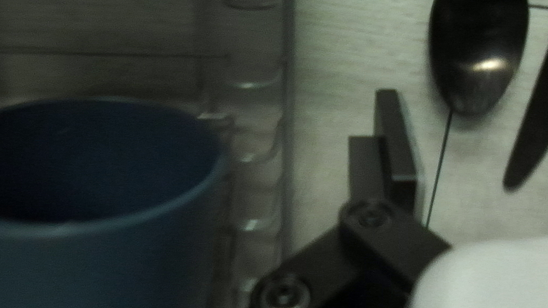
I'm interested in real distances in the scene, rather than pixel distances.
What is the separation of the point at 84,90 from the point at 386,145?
0.155 m

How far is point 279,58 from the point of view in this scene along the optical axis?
0.760ft

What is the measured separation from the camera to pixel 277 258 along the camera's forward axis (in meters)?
0.272

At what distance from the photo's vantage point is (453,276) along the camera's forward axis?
0.079 metres

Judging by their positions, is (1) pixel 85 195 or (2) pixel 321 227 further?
(2) pixel 321 227

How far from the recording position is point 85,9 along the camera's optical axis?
0.223 metres

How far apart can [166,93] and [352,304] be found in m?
0.153

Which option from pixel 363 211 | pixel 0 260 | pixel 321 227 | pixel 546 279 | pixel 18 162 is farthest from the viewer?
pixel 321 227

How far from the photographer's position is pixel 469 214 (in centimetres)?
26.4

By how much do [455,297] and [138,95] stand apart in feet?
0.609

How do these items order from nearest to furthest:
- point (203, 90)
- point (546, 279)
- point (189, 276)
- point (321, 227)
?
point (546, 279) < point (189, 276) < point (203, 90) < point (321, 227)

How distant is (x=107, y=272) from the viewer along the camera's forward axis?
0.538 feet

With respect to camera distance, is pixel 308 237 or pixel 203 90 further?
pixel 308 237

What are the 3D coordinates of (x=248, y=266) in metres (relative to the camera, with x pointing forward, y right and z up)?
(0.274, -0.011, -0.053)

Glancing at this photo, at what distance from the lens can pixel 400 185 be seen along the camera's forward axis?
11.2 cm

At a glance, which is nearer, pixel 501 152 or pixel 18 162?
pixel 18 162

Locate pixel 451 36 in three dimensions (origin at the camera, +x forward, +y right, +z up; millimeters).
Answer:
(214, 70, 46)

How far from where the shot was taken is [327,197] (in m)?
0.260

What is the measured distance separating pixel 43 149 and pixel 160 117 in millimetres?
43

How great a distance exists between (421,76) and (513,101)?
1.75 inches

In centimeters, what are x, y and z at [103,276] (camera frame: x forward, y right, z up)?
(16.4, -4.7, -3.3)

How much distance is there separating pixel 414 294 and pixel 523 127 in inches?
7.47

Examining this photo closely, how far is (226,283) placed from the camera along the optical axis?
0.910 ft
